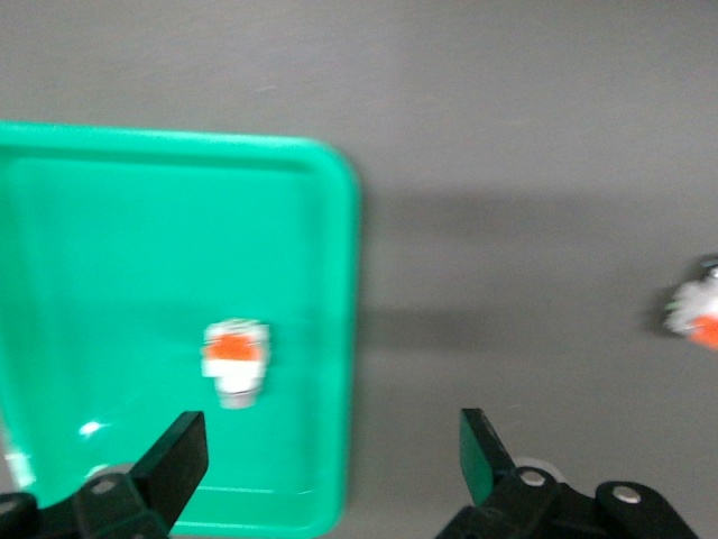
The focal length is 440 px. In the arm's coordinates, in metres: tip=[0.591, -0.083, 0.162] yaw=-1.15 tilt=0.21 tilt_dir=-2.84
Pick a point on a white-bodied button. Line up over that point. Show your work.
White-bodied button: at (236, 361)
Spot straight below the gripper: (352, 302)
Error right in the image ~ -0.086 m
Error up in the image ~ -0.043 m
Image right, in the arm's axes = (cos(yaw), sin(yaw)) = (cos(-1.15), sin(-1.15)) = (0.408, -0.913)
Image up, in the arm's axes = (-sin(yaw), cos(yaw)) = (0.913, 0.408)
Move = error right * image right + error up * image up = -0.086 * (0.408, -0.913) + (-0.043) * (0.913, 0.408) = (-0.074, 0.061) m
Goal = tip + move = (0.591, -0.083) + (-0.074, 0.061) = (0.517, -0.022) m
Distance to move = sqrt((-0.074)**2 + 0.061**2) = 0.096 m
Lined up already (within 0.02 m)? 0.096 >= 0.02, so no
